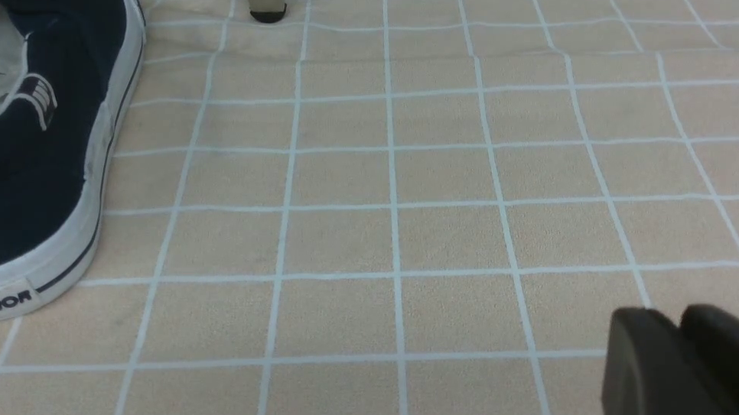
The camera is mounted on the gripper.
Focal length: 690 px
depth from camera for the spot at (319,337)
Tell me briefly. 26.3 cm from the camera.
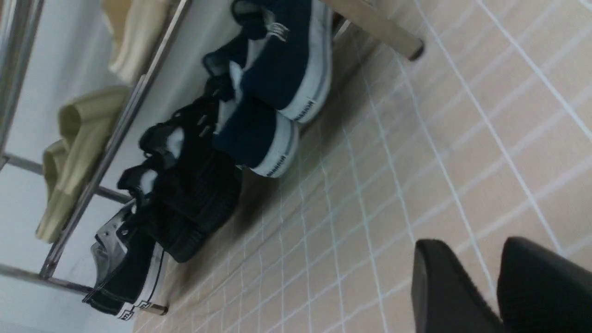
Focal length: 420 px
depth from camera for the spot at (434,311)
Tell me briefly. 8.2 cm from the camera.
